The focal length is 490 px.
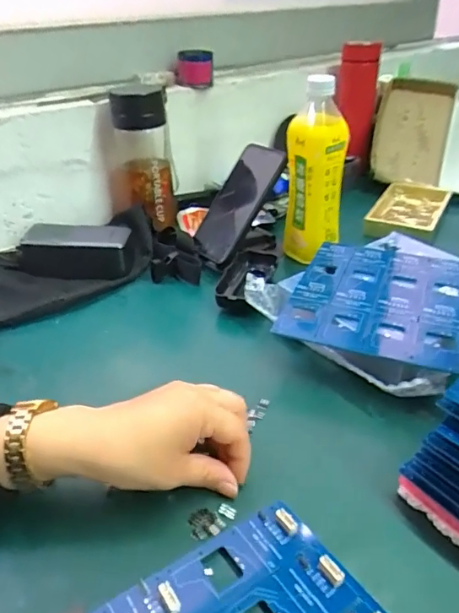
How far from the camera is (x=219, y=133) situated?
2.576ft

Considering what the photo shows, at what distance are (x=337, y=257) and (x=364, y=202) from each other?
0.337m

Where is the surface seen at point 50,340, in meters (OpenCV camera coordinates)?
(-0.199, 0.038, 0.542)

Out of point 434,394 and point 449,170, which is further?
point 449,170

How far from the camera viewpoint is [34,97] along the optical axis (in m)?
0.648

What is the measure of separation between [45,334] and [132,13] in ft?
1.405

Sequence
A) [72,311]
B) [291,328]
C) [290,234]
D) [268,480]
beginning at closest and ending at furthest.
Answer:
[268,480] < [291,328] < [72,311] < [290,234]

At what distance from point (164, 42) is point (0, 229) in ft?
1.292

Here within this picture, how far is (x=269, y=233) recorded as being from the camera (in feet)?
2.247

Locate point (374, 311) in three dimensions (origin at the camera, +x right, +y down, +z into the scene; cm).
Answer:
(13.6, 0.5, 45.8)

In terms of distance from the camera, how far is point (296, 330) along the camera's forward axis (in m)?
0.437

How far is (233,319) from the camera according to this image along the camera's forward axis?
53.3 centimetres

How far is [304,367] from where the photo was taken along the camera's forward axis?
0.472 metres

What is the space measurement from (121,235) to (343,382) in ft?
1.127

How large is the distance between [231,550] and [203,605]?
39 millimetres

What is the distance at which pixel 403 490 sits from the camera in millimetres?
338

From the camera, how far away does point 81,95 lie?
668mm

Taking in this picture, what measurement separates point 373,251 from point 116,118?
0.367 metres

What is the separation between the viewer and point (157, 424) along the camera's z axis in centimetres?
31.8

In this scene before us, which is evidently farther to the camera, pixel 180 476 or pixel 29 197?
pixel 29 197

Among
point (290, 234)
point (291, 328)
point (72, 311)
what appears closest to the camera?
point (291, 328)

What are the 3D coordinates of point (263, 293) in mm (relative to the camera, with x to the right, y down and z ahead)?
(36, -14, 520)

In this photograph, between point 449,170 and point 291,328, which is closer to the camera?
point 291,328
